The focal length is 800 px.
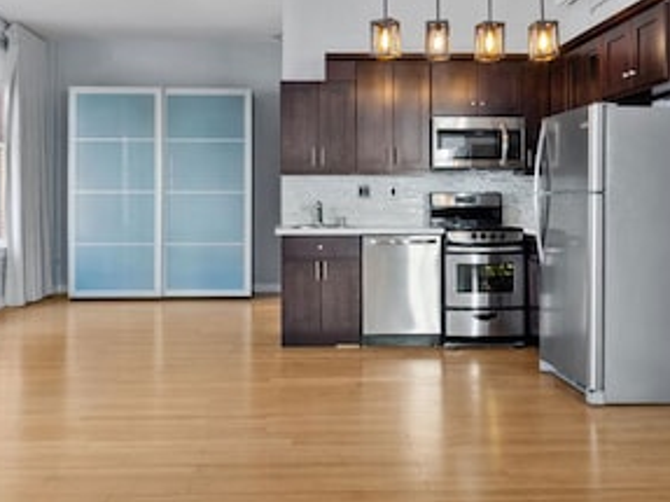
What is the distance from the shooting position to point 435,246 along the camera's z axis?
6.12 m

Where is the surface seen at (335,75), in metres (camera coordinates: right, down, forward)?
(-0.01, -1.42, 6.39)

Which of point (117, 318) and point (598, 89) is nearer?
point (598, 89)

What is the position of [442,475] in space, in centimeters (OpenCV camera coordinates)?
(42, 89, 335)

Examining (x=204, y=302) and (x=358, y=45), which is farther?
(x=204, y=302)

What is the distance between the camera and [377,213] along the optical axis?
22.7 feet

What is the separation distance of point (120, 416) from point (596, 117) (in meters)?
3.00

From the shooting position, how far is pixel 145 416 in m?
4.12

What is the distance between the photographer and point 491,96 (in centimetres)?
653

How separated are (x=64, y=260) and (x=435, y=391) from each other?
578 centimetres

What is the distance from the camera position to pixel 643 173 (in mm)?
4517

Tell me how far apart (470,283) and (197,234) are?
3557 millimetres

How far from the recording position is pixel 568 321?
4.86 metres

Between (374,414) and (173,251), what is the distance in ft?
16.0

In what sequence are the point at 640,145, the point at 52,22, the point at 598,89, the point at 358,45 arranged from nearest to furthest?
the point at 640,145, the point at 598,89, the point at 358,45, the point at 52,22

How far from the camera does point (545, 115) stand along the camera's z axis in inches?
254

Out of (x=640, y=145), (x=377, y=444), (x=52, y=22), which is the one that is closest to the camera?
(x=377, y=444)

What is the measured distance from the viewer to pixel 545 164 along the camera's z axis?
17.2ft

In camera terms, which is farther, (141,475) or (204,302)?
(204,302)

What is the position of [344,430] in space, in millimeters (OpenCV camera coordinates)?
(35, 854, 3948)

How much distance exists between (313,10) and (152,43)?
321cm

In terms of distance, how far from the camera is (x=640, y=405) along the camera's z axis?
458 centimetres

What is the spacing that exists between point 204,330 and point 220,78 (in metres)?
3.55
